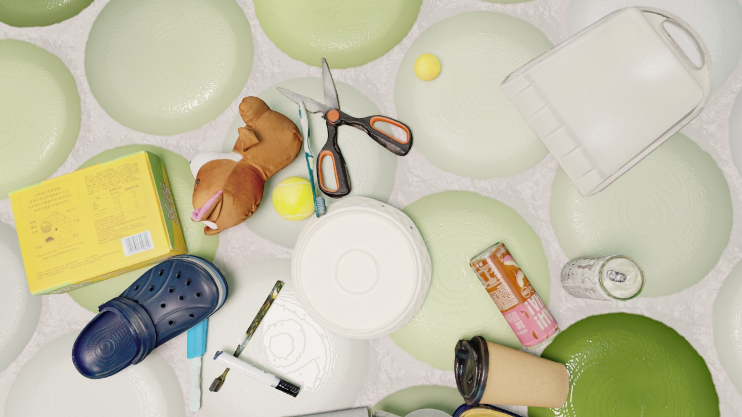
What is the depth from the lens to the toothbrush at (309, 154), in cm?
77.1
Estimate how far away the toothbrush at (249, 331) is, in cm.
77.5
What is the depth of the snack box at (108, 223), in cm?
77.8
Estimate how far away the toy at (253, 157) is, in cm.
74.3
